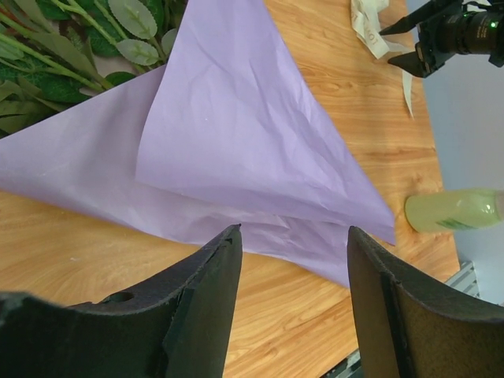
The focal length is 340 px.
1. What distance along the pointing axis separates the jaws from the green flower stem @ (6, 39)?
0.126 m more.
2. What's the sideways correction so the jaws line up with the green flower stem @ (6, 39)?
Close to 0.181 m to the left.
